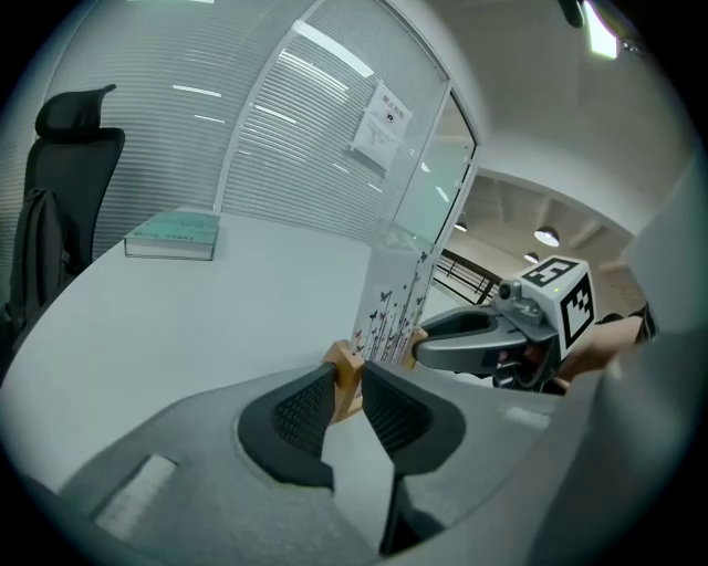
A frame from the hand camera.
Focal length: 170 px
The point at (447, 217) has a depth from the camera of 1.701 m.
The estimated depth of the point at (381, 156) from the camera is 0.869 m.
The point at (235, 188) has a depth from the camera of 0.579 m.
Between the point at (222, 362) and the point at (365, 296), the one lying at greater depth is the point at (222, 362).
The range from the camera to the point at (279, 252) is 0.414 m.
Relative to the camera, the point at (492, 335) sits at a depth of 0.115 m.
